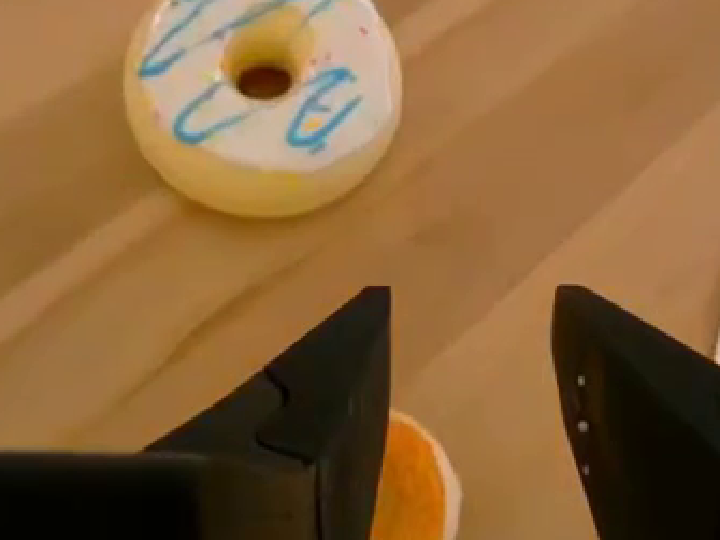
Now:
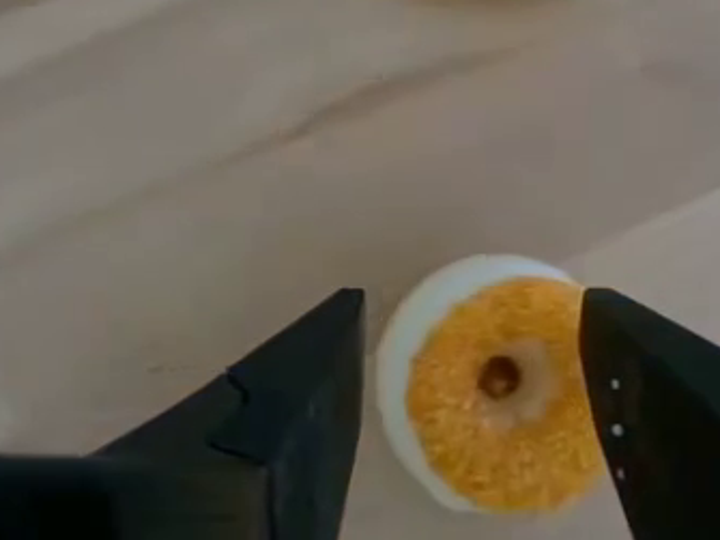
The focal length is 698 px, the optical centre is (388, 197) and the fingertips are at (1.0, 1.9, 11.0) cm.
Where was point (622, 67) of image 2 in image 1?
[396, 242]
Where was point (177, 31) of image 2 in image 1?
[64, 316]
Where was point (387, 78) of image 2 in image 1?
[227, 302]
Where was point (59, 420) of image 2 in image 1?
out of view
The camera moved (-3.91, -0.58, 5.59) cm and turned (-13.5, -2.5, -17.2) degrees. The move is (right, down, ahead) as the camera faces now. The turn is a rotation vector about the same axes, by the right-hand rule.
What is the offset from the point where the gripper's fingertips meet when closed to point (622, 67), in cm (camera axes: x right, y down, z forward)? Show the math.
Match in image 1: (396, 242)
Lens distortion: small
Without the rotation = (396, 242) rotated by (13.5, 2.5, 17.2) degrees = (437, 84)
Shift in x = 437 − 622 = -185 px
Pixels from centre = 437 − 388 = 49 px
Depth = (focal length × move right − pixels from centre × move ahead) / shift = (698 × (-3.91) − 49 × 5.59) / (-185) = (-2729.18 − 273.91) / (-185) = -3003.09 / (-185) = 16.2 cm
Right of the camera = (x − centre x) × depth / focal length = (622 − 388) × 16.2 / 698 = 5.4 cm
Down from the camera = (y − centre y) × depth / focal length = (67 − 197) × 16.2 / 698 = -3.0 cm
Offset = (right, down, depth) − fingertips = (5.4, -3.0, 16.2) − (1.0, 1.9, 11.0) = (4.4, -4.9, 5.2) cm
Is that point where the fingertips would close? no
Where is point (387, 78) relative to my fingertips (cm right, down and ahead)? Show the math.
Match in image 1: (227, 302)
Lens distortion: small
Without the rotation = (227, 302) rotated by (13.5, 2.5, 17.2) degrees = (259, 91)
Shift in x = 259 − 387 = -128 px
Pixels from centre = 259 − 388 = -129 px
Depth = (focal length × move right − pixels from centre × move ahead) / shift = (698 × (-3.91) − (-129) × 5.59) / (-128) = (-2729.18 − (-721.11)) / (-128) = -2008.07 / (-128) = 15.7 cm
Right of the camera = (x − centre x) × depth / focal length = (387 − 388) × 15.7 / 698 = 0.0 cm
Down from the camera = (y − centre y) × depth / focal length = (78 − 197) × 15.7 / 698 = -2.7 cm
Offset = (right, down, depth) − fingertips = (0.0, -2.7, 15.7) − (1.0, 1.9, 11.0) = (-1.0, -4.6, 4.7) cm
Is that point where the fingertips would close? no
